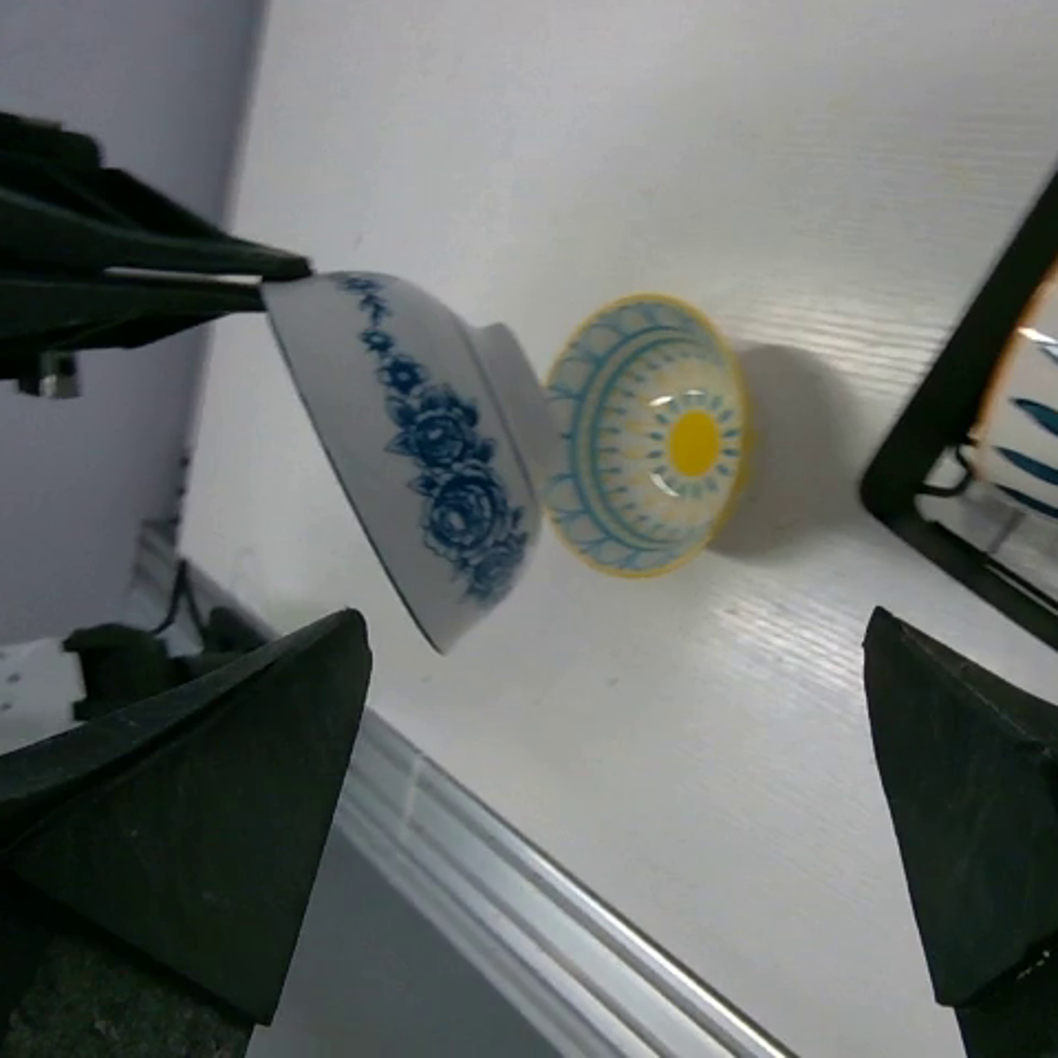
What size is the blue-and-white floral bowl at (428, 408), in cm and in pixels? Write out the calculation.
True size ≈ 9.3 cm
Edges: (365, 275), (510, 584)
Size in the image = √((510 − 365)² + (584 − 275)²) = 341 px
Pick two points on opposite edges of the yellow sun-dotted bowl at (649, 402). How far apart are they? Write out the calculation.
True size ≈ 12.0 cm
Edges: (644, 576), (650, 296)
Size in the image = √((650 − 644)² + (576 − 296)²) = 280 px
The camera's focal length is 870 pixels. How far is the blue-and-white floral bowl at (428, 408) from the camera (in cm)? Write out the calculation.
Distance from the camera = focal length × true size ÷ size in the image = 870 × 9.3 ÷ 341 = 23.7 cm
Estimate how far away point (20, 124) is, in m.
0.232
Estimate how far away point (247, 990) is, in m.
0.106
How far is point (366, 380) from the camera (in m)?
0.215
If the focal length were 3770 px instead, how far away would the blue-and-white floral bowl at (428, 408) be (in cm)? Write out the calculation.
Distance from the camera = focal length × true size ÷ size in the image = 3770 × 9.3 ÷ 341 = 102.8 cm
